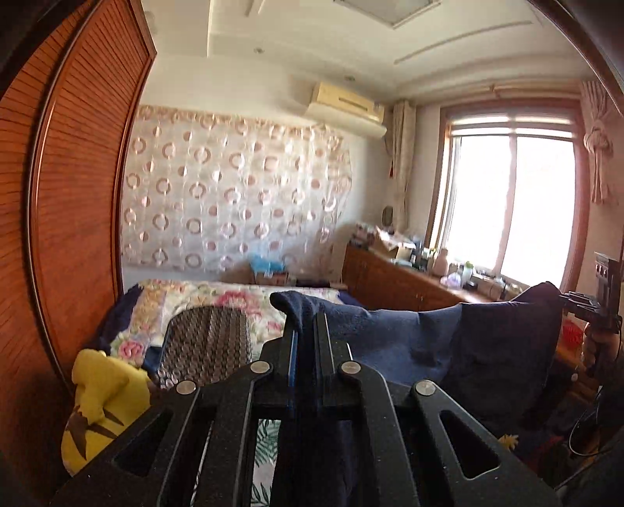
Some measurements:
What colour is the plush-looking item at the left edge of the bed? Yellow with some brown
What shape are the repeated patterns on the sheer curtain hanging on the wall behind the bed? Round rings
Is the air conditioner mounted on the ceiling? No, it is mounted high on the wall.
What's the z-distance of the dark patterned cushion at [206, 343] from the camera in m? Approx. 0.4 m
